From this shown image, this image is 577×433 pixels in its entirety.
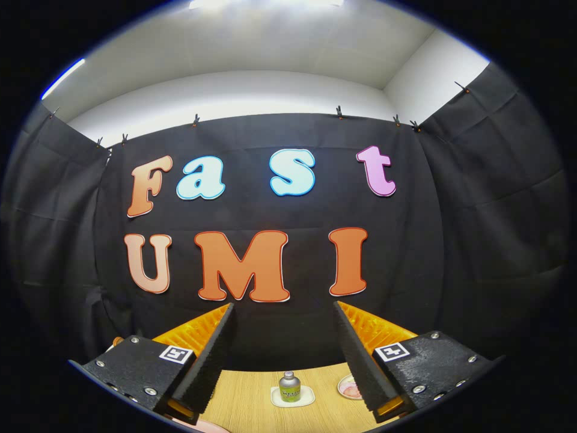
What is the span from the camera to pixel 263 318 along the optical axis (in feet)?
2.145

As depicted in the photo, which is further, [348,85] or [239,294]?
[348,85]

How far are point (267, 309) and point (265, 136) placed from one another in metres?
0.870

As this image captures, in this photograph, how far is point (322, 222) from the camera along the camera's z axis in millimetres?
766

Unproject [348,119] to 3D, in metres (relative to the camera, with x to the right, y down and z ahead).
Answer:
(0.343, -0.637, 0.960)

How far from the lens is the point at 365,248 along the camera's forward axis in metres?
0.753

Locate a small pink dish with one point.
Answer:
(349,388)

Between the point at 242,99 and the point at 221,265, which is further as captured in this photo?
the point at 242,99

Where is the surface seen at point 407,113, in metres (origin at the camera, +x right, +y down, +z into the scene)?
(1.327, -1.336, 1.603)

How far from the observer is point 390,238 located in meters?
0.774

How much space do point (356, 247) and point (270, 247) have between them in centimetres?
33.9

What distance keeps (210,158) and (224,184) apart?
7.25 inches

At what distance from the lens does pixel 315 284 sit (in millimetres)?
700

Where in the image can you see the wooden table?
[250,403]

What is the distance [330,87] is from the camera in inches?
65.22

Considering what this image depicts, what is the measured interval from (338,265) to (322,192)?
0.342 metres

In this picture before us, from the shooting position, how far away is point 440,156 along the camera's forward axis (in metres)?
0.883

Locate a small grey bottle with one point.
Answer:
(289, 386)

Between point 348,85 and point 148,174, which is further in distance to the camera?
point 348,85

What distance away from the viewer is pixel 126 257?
27.20 inches
